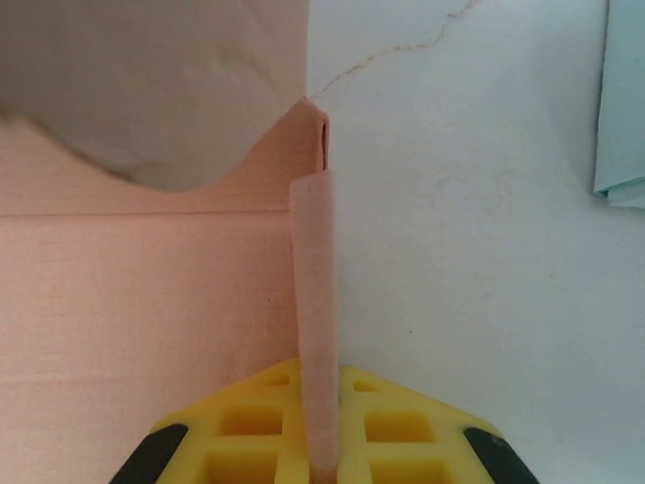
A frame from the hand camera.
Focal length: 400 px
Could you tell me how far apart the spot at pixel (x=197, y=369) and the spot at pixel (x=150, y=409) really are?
about 0.014 m
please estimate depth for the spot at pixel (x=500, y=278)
about 0.104 m
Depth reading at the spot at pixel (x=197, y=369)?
about 0.091 m
